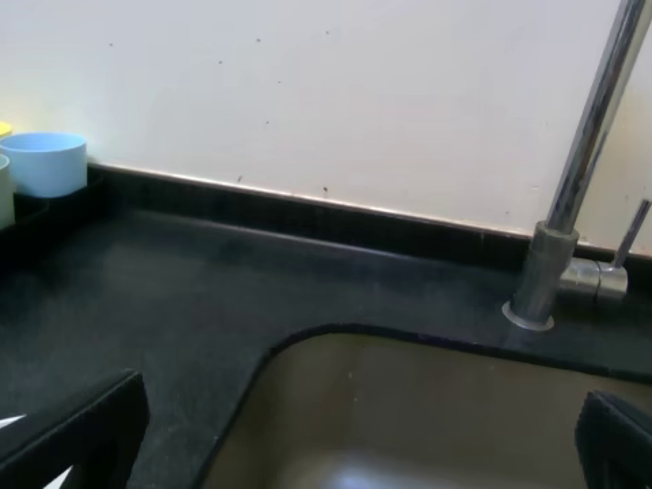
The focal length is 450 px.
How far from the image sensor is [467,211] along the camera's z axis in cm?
48.9

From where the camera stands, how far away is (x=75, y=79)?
0.507 m

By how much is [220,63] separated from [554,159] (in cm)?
36.4

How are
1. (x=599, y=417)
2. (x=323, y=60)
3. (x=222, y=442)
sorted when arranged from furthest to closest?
(x=323, y=60) > (x=222, y=442) > (x=599, y=417)

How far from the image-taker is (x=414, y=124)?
0.463 m

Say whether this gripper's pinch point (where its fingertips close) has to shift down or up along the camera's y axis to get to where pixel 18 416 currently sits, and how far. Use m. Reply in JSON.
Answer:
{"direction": "down", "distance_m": 0.065}

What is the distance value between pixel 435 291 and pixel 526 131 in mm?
191

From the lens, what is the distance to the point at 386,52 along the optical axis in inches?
17.32

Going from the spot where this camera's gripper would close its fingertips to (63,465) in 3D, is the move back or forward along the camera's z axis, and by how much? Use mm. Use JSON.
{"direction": "back", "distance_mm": 24}

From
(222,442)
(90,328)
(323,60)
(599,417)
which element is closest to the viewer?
(599,417)

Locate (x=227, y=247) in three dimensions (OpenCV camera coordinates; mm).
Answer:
(-103, 4, 479)

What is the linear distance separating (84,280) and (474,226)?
0.388m

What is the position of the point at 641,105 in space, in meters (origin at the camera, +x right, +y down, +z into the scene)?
(0.313, -0.138, 0.416)

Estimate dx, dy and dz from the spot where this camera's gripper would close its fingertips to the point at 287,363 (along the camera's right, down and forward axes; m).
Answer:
(-0.038, 0.058, 0.257)

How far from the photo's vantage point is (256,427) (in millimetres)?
326

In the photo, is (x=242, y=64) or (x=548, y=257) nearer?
(x=548, y=257)

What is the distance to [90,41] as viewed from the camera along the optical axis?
488 millimetres

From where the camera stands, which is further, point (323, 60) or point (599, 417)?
point (323, 60)

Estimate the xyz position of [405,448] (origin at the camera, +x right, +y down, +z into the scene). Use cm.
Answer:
(7.6, 19.5, 41.6)

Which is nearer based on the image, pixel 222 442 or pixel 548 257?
pixel 222 442

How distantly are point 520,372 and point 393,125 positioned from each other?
0.273m

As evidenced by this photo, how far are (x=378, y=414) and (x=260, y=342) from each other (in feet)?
0.464

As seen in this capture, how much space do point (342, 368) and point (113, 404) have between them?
31.4cm

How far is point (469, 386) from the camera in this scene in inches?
14.92

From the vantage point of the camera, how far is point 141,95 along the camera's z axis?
0.502 metres

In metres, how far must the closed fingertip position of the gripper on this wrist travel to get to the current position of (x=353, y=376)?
0.307

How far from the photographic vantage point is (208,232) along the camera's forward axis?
0.507m
